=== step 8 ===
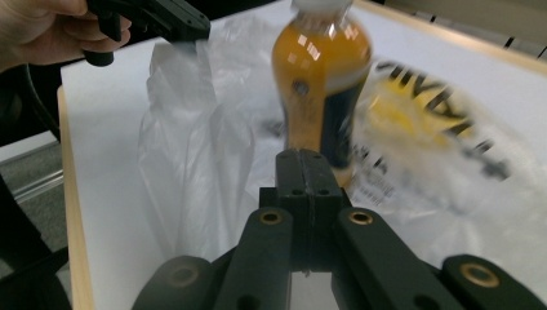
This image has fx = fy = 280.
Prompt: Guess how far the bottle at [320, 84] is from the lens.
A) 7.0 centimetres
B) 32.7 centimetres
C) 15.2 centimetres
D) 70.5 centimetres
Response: C) 15.2 centimetres

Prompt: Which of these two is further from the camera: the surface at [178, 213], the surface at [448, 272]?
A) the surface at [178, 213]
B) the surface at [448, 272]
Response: A) the surface at [178, 213]

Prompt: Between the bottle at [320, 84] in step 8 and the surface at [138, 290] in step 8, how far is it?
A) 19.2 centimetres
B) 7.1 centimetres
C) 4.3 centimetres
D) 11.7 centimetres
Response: A) 19.2 centimetres

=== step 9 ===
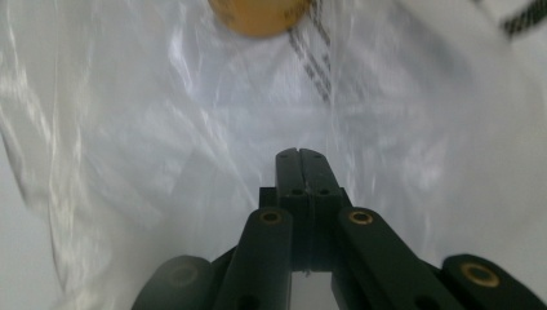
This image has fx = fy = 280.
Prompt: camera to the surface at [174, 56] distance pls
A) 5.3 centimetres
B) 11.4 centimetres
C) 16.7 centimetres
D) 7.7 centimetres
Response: C) 16.7 centimetres

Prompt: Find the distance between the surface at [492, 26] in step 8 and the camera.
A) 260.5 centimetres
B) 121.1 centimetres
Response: B) 121.1 centimetres

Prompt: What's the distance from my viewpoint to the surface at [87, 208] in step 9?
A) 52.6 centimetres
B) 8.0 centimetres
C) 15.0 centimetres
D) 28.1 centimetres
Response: C) 15.0 centimetres

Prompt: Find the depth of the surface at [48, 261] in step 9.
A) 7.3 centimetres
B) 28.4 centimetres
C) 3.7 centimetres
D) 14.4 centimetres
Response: D) 14.4 centimetres

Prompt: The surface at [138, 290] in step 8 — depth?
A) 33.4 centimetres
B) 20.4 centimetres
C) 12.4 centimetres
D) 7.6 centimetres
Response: B) 20.4 centimetres

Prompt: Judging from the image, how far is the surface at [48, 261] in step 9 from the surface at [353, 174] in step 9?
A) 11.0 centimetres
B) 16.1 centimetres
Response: B) 16.1 centimetres

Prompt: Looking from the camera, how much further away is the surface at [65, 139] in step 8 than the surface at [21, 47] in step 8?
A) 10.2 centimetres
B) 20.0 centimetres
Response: A) 10.2 centimetres

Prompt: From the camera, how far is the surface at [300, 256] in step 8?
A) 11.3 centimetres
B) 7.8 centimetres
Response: B) 7.8 centimetres

